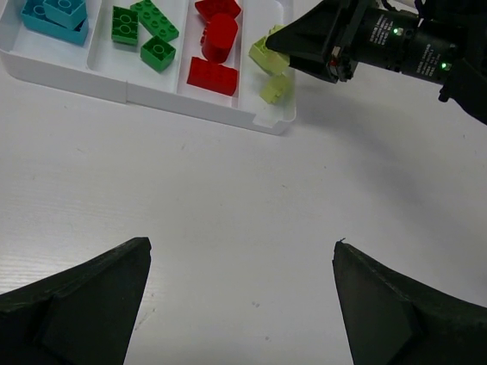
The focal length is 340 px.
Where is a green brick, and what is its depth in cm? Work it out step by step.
Location: (124, 17)
Edge pixels: (112, 25), (138, 26)
Apparent size = sqrt((138 - 112)**2 + (26 - 25)**2) = 26 px
Real size ~ 3.1 cm
Distance = focal length * real size / apparent size = 340 * 3.1 / 26 = 40.5 cm
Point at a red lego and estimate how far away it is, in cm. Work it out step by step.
Location: (212, 77)
Edge pixels: (190, 70), (237, 83)
Apparent size = sqrt((237 - 190)**2 + (83 - 70)**2) = 49 px
Real size ~ 6.3 cm
Distance = focal length * real size / apparent size = 340 * 6.3 / 49 = 43.7 cm
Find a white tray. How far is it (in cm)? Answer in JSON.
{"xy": [110, 82], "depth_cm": 38.1}
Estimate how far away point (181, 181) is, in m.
0.411
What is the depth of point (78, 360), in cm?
9.1
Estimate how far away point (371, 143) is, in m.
0.542
